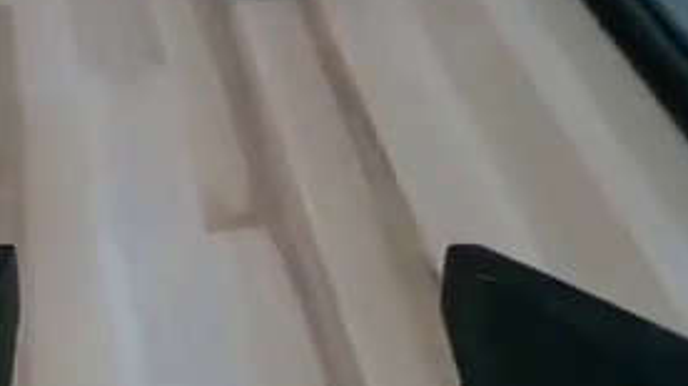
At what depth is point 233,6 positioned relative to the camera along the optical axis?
1.402ft

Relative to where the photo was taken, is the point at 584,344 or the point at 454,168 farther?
the point at 454,168

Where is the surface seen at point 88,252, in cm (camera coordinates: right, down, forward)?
(-10.4, 2.5, 31.8)

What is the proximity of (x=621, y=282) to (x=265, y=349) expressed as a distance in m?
0.15

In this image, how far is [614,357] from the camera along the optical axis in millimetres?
81

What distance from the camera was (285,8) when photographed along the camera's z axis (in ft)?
1.42

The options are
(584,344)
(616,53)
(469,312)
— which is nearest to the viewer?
(584,344)

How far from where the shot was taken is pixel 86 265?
31.5 cm

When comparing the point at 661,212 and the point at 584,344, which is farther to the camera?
the point at 661,212

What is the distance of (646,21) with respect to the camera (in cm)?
44.3

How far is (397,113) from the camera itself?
1.287 ft

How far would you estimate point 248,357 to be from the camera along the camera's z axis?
0.30m

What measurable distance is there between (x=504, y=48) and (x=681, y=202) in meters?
0.11

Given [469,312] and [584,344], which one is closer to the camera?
[584,344]

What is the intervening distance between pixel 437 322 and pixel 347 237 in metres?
0.05

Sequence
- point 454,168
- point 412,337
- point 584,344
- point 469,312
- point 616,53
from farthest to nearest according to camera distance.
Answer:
point 616,53 > point 454,168 > point 412,337 > point 469,312 > point 584,344

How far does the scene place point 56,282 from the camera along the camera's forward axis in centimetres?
30.7

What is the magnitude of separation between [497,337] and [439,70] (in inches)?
12.84

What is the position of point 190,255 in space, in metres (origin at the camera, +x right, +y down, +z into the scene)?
(-0.063, 0.025, 0.326)

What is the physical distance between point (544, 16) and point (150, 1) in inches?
8.25

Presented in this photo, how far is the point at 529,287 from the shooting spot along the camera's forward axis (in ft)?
0.32

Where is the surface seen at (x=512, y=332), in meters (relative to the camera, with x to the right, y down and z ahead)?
(0.018, 0.015, 0.097)

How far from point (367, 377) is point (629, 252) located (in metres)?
0.13
